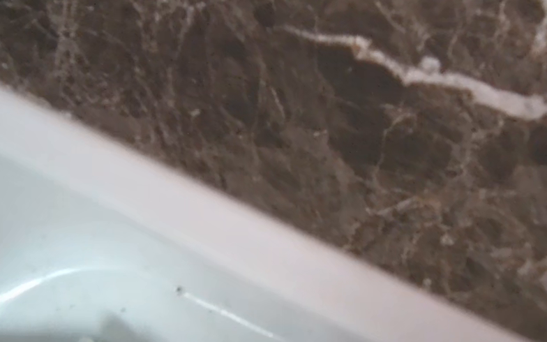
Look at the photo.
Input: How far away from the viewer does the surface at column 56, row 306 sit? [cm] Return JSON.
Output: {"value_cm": 10.7}
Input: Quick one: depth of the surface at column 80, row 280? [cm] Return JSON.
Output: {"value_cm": 10.7}
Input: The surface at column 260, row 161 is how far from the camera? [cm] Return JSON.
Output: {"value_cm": 11.3}
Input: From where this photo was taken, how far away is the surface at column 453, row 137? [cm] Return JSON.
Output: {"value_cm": 10.8}
